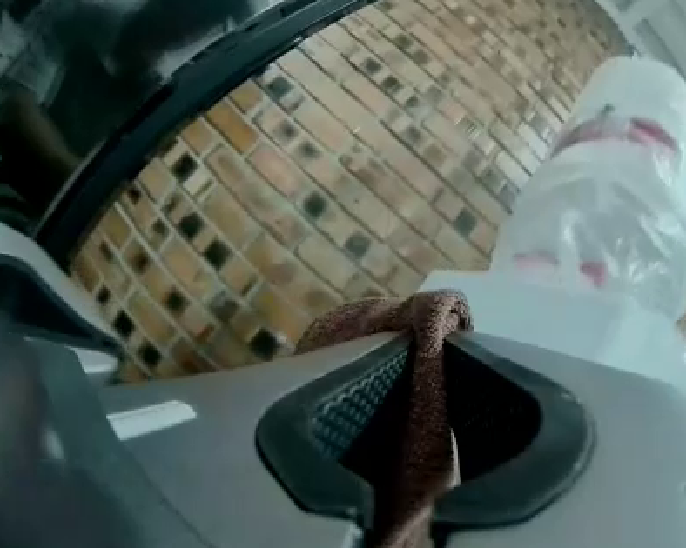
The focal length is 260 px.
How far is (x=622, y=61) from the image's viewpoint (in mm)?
164

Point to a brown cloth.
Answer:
(413, 425)

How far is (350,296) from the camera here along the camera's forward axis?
0.498m

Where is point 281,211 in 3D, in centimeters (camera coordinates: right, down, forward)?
(-11.4, -10.9, 48.3)

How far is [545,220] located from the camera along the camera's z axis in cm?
20.7

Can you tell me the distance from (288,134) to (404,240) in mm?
305

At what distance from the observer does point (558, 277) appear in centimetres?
16.5

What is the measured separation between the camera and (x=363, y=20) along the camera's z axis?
448 mm

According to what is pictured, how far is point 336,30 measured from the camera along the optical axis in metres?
0.451

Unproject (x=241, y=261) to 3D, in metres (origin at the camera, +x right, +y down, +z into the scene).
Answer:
(-0.181, -0.017, 0.489)

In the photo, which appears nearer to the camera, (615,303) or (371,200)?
(615,303)

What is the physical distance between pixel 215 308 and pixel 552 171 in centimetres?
57.5

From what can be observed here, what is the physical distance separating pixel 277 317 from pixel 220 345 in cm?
12.0

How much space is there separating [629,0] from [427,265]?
1993 millimetres

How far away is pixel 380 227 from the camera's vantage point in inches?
19.26

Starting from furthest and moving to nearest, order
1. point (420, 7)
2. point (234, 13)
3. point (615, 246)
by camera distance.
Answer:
point (420, 7) > point (234, 13) > point (615, 246)

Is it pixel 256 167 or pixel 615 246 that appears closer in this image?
pixel 615 246

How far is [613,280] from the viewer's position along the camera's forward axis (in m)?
0.137
